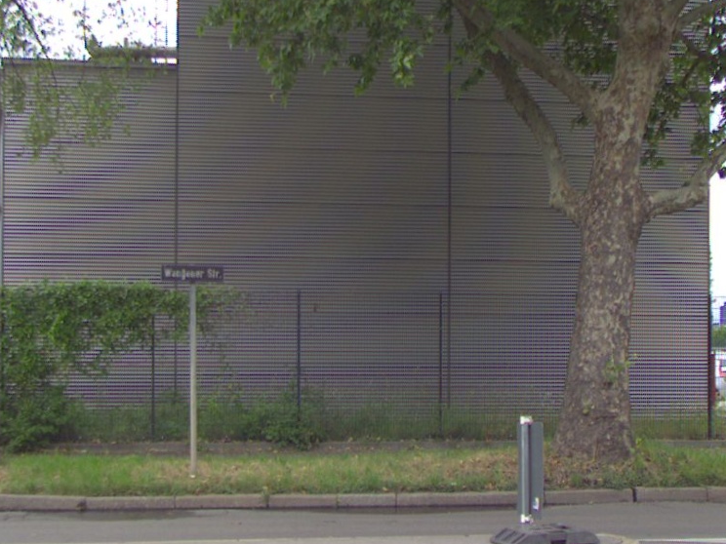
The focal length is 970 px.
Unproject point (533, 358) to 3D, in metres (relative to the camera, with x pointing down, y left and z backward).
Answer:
(1.72, -3.49, -20.21)

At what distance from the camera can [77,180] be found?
18969 mm

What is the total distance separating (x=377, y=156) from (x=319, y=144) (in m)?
1.19

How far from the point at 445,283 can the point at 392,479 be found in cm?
829

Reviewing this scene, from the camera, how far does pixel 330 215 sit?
778 inches

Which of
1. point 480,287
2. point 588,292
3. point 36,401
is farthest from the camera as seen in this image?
point 480,287

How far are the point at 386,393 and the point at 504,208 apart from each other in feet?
14.6

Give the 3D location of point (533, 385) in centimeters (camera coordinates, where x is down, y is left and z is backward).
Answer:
(224, -347, -2001)

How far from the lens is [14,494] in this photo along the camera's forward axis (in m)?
11.2

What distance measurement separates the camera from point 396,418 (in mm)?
17286

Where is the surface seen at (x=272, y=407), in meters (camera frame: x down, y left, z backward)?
(2.23, 1.56, -16.45)

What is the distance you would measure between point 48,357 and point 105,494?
16.0 feet

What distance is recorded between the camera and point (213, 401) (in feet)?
62.6

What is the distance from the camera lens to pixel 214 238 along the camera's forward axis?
19.3 meters

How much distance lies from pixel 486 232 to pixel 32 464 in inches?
435

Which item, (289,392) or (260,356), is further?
(260,356)

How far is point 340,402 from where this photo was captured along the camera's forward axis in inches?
767

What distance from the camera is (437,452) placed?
44.6 ft

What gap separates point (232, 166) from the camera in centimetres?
1952

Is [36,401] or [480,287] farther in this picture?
[480,287]

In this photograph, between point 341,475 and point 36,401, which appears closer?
point 341,475

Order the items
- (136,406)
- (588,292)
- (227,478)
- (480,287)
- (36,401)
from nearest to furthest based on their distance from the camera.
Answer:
(227,478)
(588,292)
(36,401)
(136,406)
(480,287)

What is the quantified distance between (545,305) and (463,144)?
142 inches
